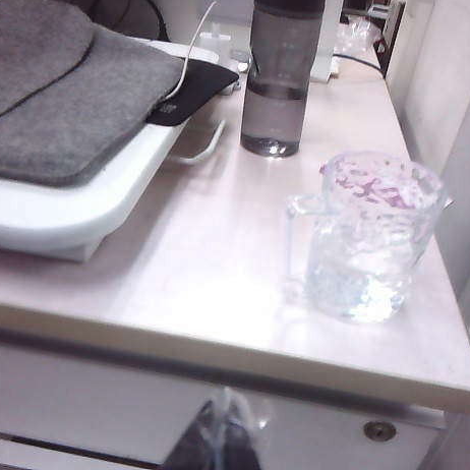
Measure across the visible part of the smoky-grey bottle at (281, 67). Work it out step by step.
True size ≈ 6.2 cm
Opposite edges: (251, 64), (310, 70)
Apparent size = sqrt((310 - 251)^2 + (70 - 64)^2) = 59 px
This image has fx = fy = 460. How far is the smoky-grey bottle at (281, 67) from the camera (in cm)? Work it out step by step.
Distance = focal length * true size / apparent size = 460 * 6.2 / 59 = 48.3 cm
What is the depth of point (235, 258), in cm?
36.7
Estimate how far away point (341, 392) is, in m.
0.32
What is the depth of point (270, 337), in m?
0.30
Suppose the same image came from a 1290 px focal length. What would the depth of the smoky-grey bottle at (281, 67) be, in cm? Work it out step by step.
Distance = focal length * true size / apparent size = 1290 * 6.2 / 59 = 135.6 cm
